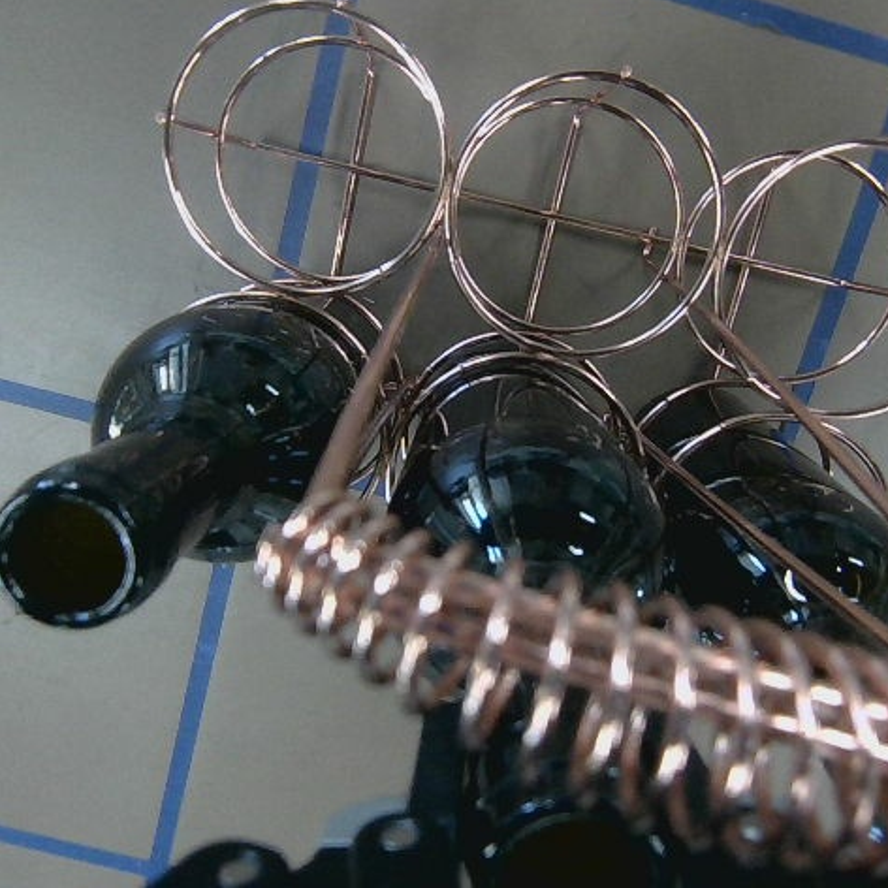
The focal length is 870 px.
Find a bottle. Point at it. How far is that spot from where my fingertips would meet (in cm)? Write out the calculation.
Where the fingertips would meet: at (549, 757), depth ~ 16.0 cm
Bottle: at (222, 399), depth ~ 21.2 cm
Ahead = object depth - fingertip depth = 21.2 - 16.0 = 5.2 cm
Right of the fingertips ~ -7.6 cm
Down from the fingertips ~ -6.8 cm
Total distance = sqrt(ahead**2 + right**2 + down**2) = sqrt(5.2**2 + (-7.6)**2 + (-6.8)**2) = 11.4 cm
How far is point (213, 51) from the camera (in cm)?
36.3
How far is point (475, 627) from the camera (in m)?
0.086
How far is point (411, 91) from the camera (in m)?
0.367
